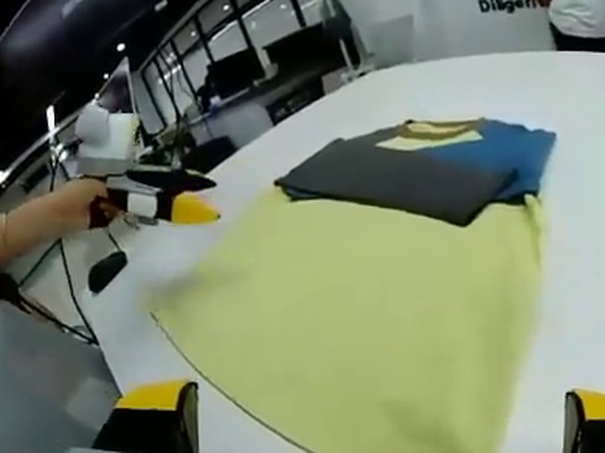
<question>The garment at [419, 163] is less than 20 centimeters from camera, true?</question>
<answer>No.</answer>
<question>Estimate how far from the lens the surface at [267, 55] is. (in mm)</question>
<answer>3766</answer>
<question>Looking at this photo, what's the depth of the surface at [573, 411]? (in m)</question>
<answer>0.062</answer>
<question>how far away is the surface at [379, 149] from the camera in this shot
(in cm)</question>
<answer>43.7</answer>
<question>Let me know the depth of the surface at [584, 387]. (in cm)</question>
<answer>10.3</answer>
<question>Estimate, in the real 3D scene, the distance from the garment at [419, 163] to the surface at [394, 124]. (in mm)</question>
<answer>197</answer>
